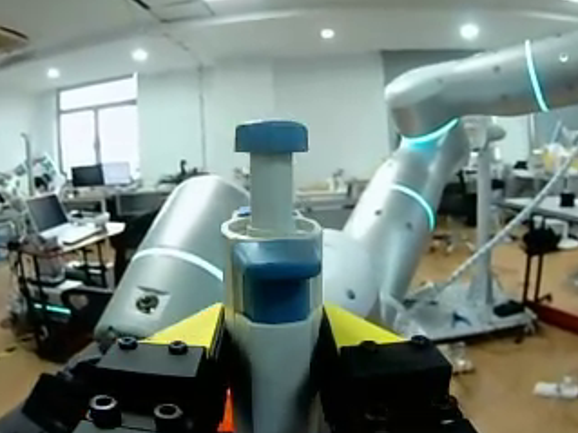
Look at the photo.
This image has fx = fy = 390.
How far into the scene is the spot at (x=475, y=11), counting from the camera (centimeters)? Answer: Roughly 341.8 cm
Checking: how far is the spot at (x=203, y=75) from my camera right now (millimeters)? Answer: Roughly 5134 mm
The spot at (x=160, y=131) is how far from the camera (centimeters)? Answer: Roughly 527.4 cm
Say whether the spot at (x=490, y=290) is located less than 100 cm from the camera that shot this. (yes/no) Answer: No
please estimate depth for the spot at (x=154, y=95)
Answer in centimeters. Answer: Roughly 520.2 cm
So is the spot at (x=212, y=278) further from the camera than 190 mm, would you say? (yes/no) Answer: Yes
